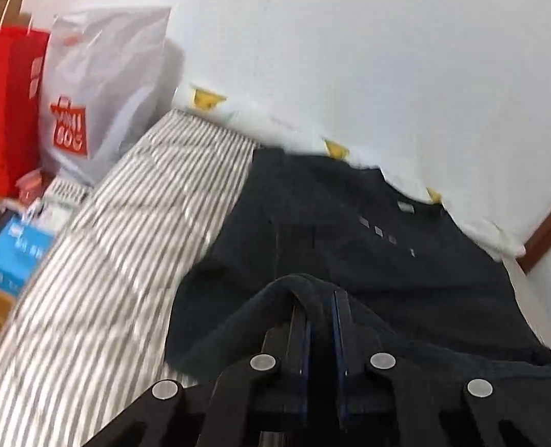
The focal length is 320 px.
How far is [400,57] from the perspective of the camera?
0.474m

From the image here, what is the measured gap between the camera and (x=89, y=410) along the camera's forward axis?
0.154m

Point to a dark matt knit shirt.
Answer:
(350, 253)

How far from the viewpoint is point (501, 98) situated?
1.625 ft

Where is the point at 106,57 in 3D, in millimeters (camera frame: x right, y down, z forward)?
(-255, -236, 370)

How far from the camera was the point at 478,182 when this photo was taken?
617mm

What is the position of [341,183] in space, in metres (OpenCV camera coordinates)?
(0.102, -0.063, 0.483)

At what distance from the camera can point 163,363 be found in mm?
205

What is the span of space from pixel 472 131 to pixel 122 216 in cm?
64.0

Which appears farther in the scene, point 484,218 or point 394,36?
point 484,218

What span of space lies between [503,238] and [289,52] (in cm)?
65.3

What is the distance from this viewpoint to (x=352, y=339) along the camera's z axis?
0.302ft

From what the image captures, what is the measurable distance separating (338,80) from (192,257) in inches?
15.74

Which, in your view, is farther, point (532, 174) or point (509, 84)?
point (532, 174)

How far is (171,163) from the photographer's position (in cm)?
38.6

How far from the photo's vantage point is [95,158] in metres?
0.456

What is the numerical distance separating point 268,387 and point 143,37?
1.618ft

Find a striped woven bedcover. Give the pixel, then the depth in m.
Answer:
(119, 253), 0.259 m

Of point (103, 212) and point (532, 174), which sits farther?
point (532, 174)

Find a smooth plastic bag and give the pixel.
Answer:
(103,89)
